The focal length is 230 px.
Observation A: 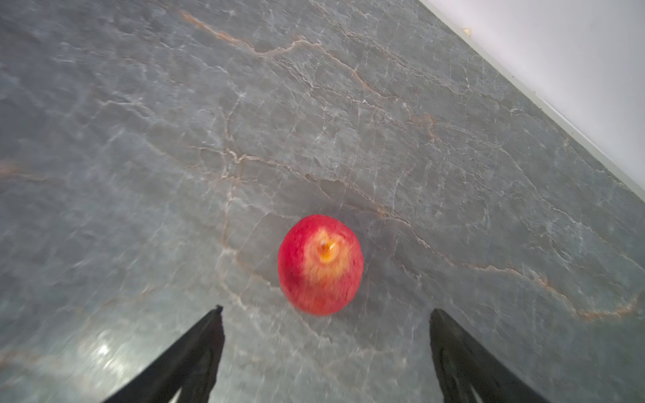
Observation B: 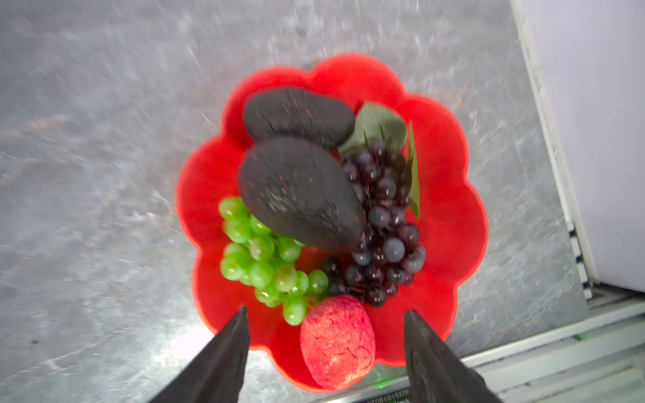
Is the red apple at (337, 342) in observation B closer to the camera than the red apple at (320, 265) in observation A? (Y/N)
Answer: N
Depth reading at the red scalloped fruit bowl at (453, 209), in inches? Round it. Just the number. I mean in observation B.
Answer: 8
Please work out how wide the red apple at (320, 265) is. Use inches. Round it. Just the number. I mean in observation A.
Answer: 2
